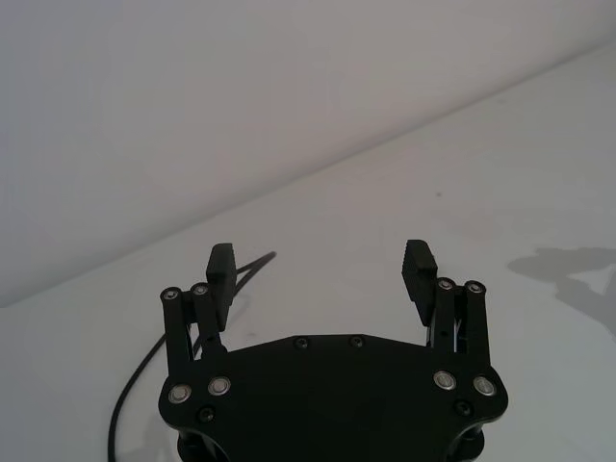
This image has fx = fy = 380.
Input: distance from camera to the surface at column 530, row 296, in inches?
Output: I'd say 12.3 in.
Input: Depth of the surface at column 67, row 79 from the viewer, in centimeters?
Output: It's roughly 36.6 cm from the lens.
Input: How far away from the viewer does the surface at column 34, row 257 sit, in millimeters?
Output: About 445 mm.
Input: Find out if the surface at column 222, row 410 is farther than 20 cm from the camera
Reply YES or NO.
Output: NO
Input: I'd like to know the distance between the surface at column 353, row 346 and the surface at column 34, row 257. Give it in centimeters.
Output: approx 47.6 cm
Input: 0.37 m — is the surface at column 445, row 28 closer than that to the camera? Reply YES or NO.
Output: NO
